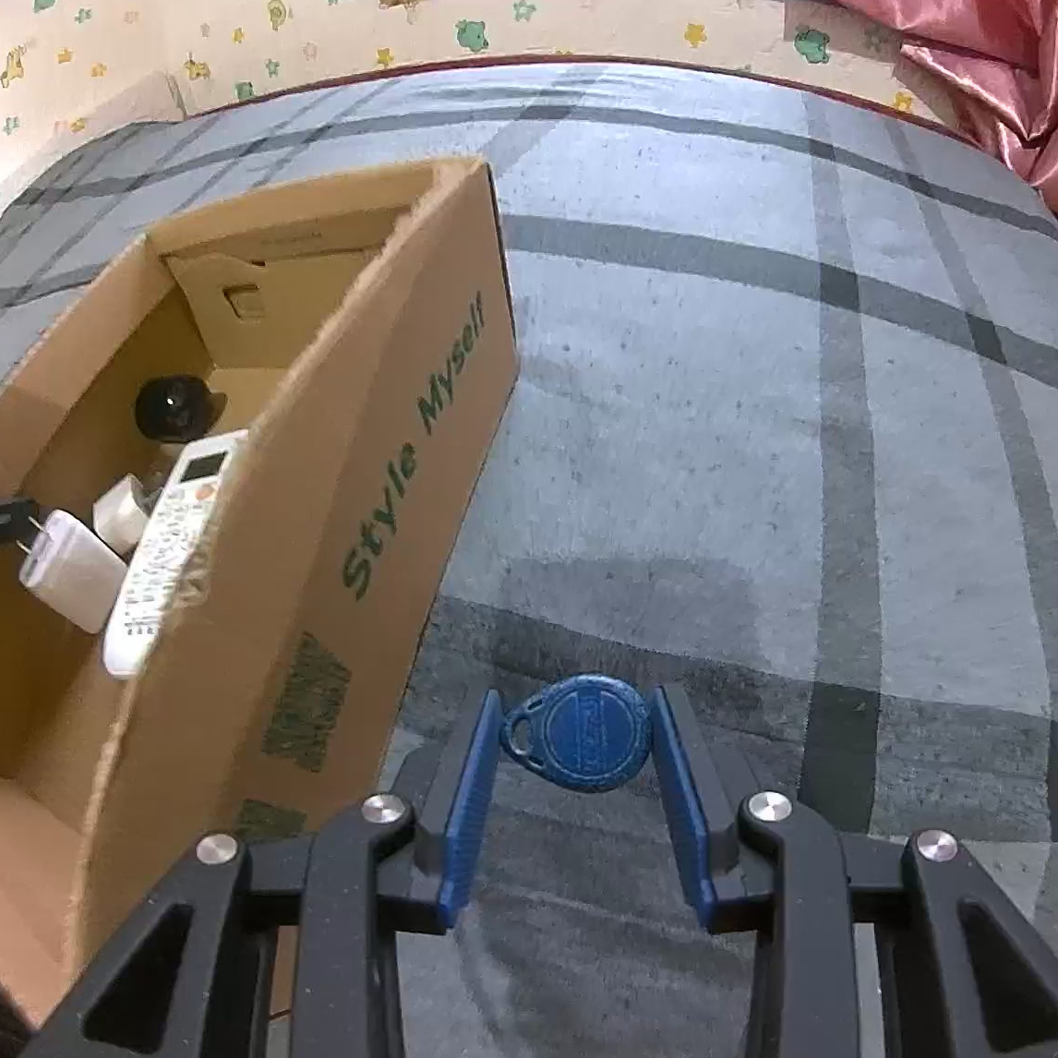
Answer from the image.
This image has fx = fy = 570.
Q1. Distance of the cardboard box from the lens?
A: 0.256 meters
B: 0.125 meters
A1. B: 0.125 meters

Q2. To grasp the blue key fob, what opening width is needed?
A: 0.044 meters
B: 0.029 meters
A2. B: 0.029 meters

Q3. Depth of the blue key fob from the viewer?
A: 0.118 meters
B: 0.066 meters
A3. A: 0.118 meters

Q4. For this image, determine the depth of the grey plaid bedspread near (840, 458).
A: 0.093 meters
B: 0.150 meters
C: 0.243 meters
A4. C: 0.243 meters

